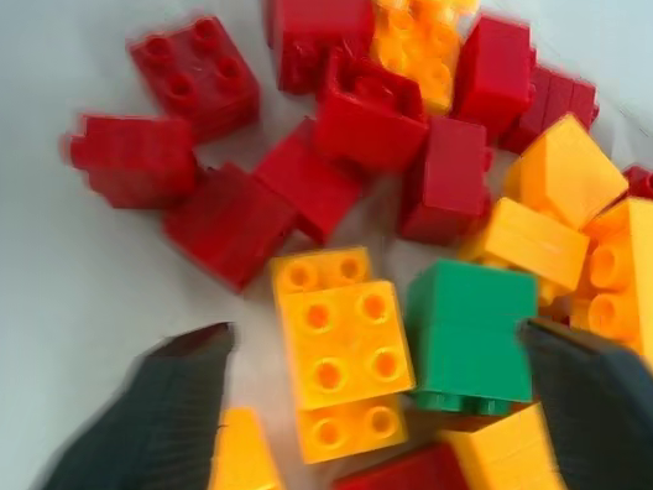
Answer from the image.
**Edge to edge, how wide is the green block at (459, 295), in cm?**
1.8 cm

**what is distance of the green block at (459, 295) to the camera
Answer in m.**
0.137 m

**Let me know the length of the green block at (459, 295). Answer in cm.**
3.9 cm

